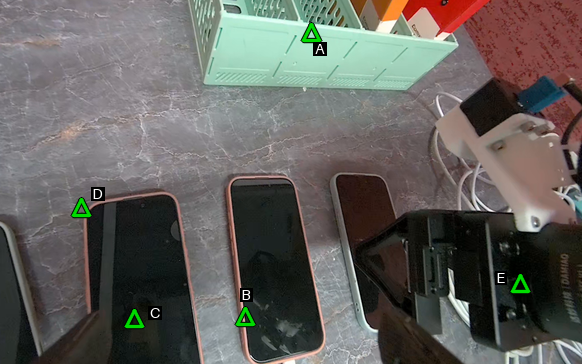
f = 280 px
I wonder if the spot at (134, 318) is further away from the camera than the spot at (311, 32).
nope
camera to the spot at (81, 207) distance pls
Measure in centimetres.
20.9 cm
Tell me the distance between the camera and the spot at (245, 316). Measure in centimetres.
23.7 cm
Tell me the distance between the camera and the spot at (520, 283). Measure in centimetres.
18.4 cm
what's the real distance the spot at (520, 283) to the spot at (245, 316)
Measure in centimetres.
18.0 cm
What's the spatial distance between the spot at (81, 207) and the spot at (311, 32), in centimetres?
26.4 cm
